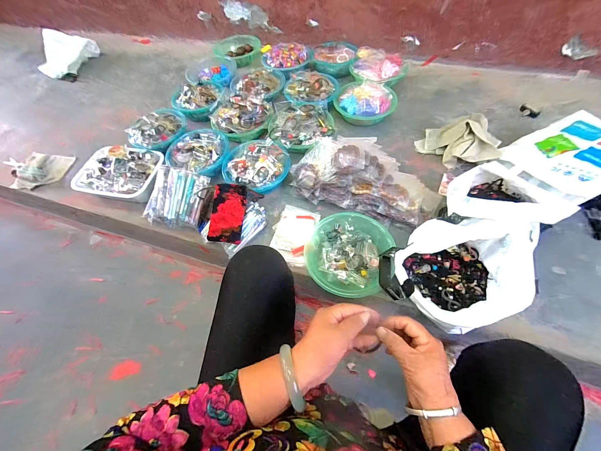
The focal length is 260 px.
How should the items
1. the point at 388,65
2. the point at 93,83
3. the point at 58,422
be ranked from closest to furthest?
the point at 58,422
the point at 388,65
the point at 93,83

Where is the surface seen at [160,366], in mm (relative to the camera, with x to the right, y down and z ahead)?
(-463, 467, 852)

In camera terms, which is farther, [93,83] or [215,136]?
[93,83]

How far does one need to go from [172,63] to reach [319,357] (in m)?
1.68

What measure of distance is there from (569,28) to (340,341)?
158.1 centimetres

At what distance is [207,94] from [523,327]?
1.30 m

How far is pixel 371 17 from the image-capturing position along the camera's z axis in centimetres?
120.3

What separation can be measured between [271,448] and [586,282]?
89.4cm

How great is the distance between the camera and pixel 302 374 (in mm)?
304

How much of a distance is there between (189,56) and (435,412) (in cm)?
163.9

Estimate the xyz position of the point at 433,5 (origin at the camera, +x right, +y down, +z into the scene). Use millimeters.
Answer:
(558, -928, 1083)

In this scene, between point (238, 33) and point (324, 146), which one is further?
point (238, 33)

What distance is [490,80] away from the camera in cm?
112.2

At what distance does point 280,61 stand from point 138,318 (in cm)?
121.6

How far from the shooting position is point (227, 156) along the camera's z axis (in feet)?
2.89

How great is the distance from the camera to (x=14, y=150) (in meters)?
1.08

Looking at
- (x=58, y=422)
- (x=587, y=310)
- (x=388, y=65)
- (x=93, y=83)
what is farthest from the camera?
(x=93, y=83)

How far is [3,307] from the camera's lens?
950mm

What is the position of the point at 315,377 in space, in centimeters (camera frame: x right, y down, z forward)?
(1.8, 18.0, 30.4)

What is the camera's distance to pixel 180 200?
0.79m

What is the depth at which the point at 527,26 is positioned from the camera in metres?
1.06

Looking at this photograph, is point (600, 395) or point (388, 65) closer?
point (600, 395)

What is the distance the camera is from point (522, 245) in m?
0.52
